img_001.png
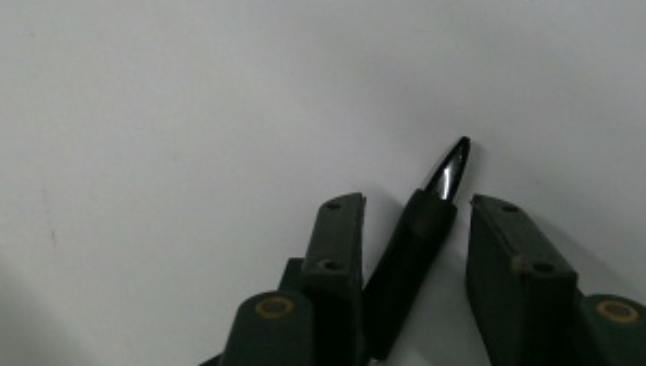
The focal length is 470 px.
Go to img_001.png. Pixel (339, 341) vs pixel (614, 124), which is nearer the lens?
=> pixel (339, 341)
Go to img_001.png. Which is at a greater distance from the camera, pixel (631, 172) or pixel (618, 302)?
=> pixel (631, 172)
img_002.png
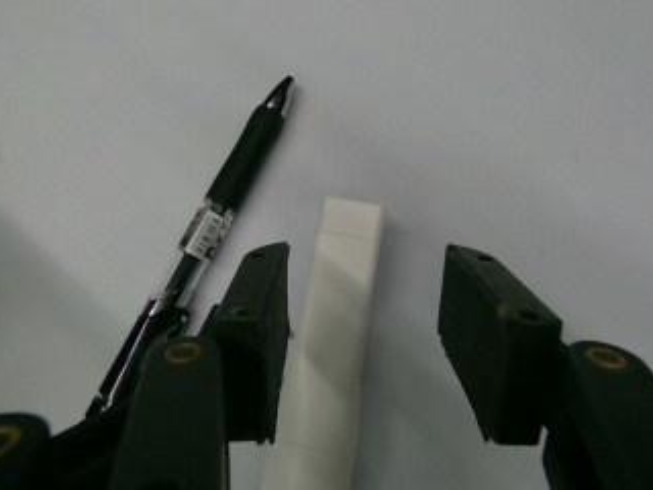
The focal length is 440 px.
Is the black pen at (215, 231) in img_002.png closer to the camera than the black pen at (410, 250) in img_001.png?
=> nope
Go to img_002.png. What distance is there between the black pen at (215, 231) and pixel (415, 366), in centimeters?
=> 7.7 centimetres
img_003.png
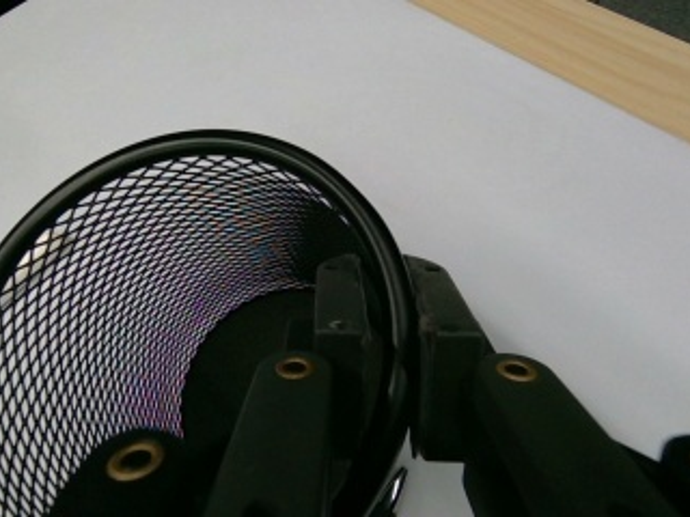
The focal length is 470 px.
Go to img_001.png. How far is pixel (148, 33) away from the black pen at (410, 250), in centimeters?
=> 9.6 centimetres
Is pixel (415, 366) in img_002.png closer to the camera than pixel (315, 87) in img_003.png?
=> yep
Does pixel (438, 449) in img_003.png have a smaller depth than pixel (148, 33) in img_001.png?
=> yep
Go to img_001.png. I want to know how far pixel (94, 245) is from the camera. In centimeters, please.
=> 13.0 centimetres
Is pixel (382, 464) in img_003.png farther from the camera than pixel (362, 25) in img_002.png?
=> nope
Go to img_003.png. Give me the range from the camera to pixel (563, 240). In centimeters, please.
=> 22.9 centimetres
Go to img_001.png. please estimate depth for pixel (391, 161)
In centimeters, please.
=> 11.8 centimetres
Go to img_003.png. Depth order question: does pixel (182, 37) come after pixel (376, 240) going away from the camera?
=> yep
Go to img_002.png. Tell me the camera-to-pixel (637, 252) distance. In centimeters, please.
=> 14.7 centimetres
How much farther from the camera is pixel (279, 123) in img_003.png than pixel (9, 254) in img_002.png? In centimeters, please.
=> 12.9 centimetres
